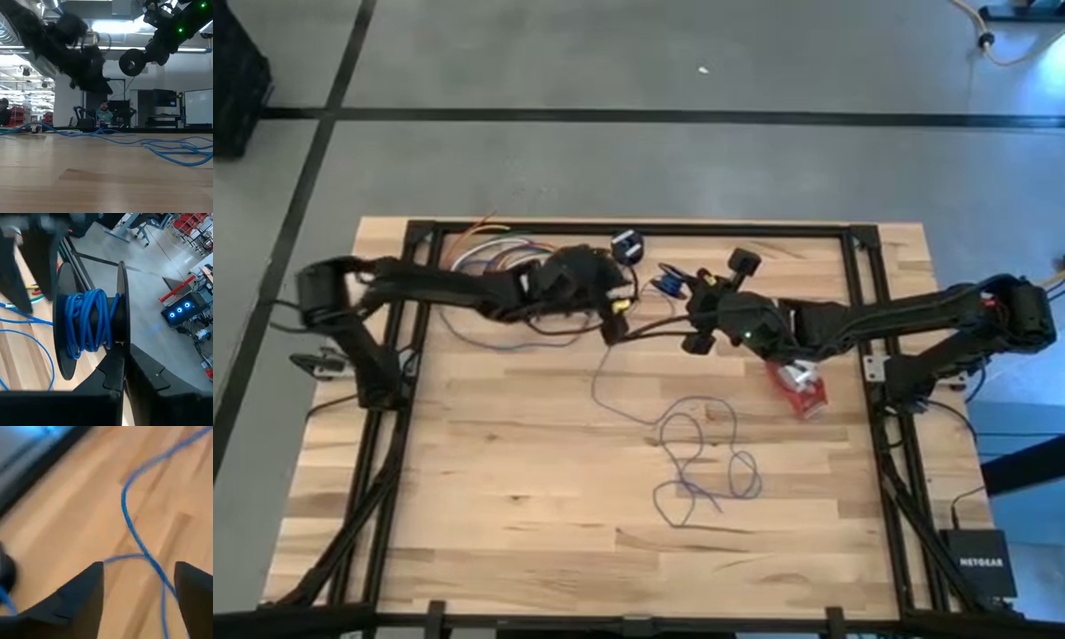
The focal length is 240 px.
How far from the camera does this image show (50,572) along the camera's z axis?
0.239 m

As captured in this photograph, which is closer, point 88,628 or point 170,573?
point 88,628

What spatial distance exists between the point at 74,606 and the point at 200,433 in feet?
1.296

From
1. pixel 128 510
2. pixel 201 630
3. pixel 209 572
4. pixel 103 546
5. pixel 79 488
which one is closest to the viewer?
pixel 201 630

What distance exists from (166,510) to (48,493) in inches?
6.05

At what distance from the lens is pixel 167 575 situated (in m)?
0.229

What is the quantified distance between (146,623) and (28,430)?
85.06 inches

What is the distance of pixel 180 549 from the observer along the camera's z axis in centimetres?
24.6

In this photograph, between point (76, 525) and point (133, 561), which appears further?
point (76, 525)

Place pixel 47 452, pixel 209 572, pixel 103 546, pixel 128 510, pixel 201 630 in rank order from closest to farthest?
pixel 201 630 < pixel 209 572 < pixel 103 546 < pixel 128 510 < pixel 47 452

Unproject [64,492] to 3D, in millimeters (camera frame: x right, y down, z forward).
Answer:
(-55, -53, 308)

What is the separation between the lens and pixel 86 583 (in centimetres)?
8.0

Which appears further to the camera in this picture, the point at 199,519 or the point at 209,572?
the point at 199,519

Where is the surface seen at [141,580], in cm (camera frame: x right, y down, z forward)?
(3.4, 4.7, 22.7)

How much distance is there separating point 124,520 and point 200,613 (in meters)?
0.205

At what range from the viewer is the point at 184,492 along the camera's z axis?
296 mm

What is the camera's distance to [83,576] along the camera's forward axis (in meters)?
0.087

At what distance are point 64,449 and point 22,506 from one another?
0.116 m

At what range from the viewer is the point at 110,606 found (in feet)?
0.702

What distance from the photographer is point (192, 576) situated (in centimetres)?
8.3

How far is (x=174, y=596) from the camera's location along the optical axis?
21.6cm

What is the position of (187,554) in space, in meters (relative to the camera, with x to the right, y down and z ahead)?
(0.084, 0.023, 0.241)

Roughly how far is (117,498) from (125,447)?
111 mm
